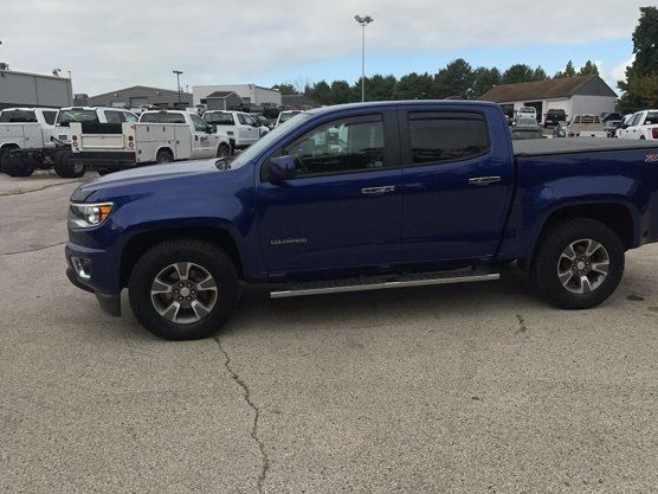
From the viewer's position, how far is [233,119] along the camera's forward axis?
997 inches

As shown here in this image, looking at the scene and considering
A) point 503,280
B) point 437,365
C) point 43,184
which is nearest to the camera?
point 437,365

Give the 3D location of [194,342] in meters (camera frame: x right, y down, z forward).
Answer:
(-1.08, 0.77, 5.09)

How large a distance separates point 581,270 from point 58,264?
6.14m

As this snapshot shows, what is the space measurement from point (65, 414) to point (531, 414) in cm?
285

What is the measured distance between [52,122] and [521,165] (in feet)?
63.3

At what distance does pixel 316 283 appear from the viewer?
208 inches

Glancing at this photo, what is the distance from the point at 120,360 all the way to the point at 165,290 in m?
0.64

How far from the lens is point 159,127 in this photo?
59.1ft

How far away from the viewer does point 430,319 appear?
5533mm

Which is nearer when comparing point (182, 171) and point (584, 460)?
point (584, 460)

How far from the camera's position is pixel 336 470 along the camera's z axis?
3230mm

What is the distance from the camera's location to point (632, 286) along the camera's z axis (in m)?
6.42

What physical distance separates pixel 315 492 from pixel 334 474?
0.18 metres

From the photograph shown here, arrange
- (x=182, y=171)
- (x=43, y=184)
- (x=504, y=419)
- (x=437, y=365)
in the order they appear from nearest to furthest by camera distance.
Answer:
(x=504, y=419) → (x=437, y=365) → (x=182, y=171) → (x=43, y=184)

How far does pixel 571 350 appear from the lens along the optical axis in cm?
475

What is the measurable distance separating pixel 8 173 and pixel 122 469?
1893 centimetres

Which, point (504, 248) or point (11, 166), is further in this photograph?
point (11, 166)

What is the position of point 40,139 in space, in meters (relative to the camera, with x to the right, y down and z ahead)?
(-9.07, -3.39, 19.89)

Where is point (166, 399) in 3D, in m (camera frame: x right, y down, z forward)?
(-1.05, 0.98, 4.07)

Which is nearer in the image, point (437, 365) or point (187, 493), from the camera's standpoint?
point (187, 493)

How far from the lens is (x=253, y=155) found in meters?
5.24

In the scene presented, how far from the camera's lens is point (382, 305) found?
5.98 m
